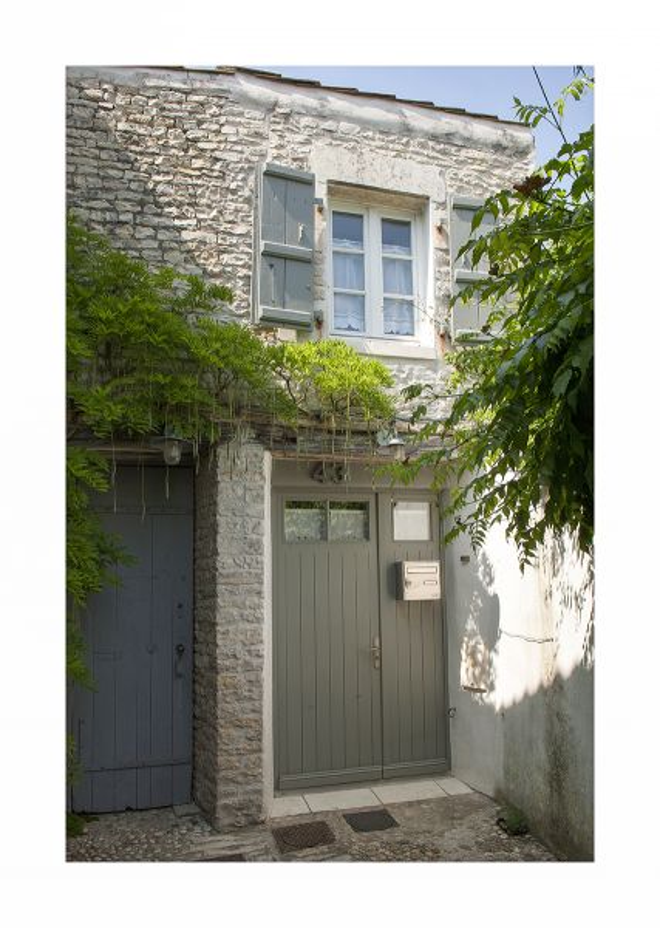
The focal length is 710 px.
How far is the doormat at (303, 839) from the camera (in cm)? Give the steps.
Opposite edges: (274, 842), (331, 830)
True size ≈ 31.3 cm
Size in the image = sqrt((331 - 274)^2 + (842 - 830)^2) = 58 px
Depth = focal length * true size / size in the image = 710 * 31.3 / 58 = 383.2 cm
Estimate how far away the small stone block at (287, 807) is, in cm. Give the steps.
Opposite edges: (270, 816), (309, 809)
True size ≈ 23.0 cm
Size in the image = sqrt((309 - 270)^2 + (816 - 809)^2) = 40 px
Depth = focal length * true size / size in the image = 710 * 23.0 / 40 = 408.2 cm
